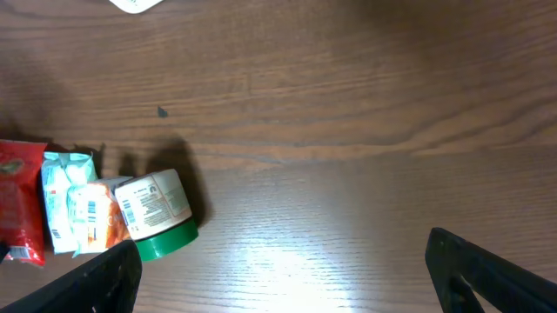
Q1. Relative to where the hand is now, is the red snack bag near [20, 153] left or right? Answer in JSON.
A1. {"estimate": "left"}

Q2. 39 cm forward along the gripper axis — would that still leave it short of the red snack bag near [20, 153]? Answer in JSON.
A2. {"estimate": false}

